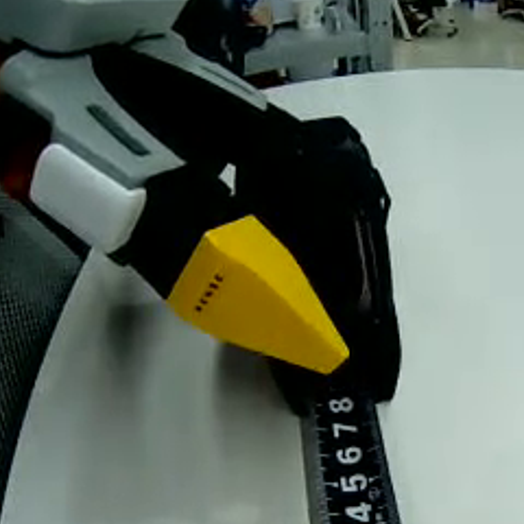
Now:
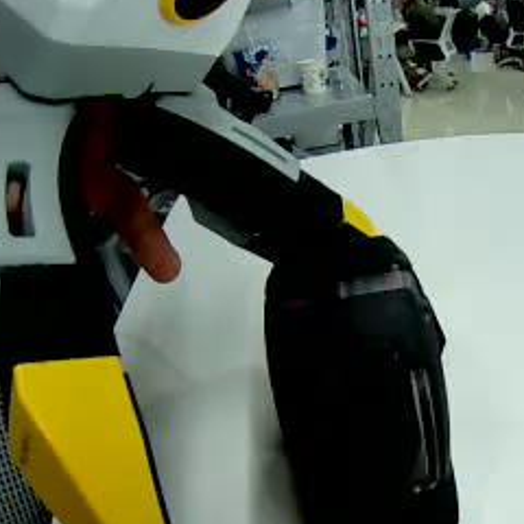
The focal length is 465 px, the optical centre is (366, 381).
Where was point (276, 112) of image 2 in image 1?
[269, 46]
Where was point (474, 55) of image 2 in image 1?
[478, 4]
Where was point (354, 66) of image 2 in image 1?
[351, 6]
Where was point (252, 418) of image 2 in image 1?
hidden
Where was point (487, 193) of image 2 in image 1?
[464, 119]
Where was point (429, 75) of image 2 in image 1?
[429, 20]
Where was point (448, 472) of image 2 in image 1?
[388, 317]
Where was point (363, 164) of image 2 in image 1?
[348, 91]
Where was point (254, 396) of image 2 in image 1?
hidden
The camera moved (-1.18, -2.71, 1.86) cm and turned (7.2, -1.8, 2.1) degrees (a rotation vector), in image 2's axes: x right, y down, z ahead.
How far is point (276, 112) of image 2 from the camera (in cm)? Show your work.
In image 1: (269, 46)
Lens distortion: too large to triangulate
Estimated depth ≈ 82.6 cm
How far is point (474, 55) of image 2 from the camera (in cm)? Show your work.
In image 1: (478, 4)
Lens distortion: too large to triangulate
Estimated depth ≈ 387.2 cm
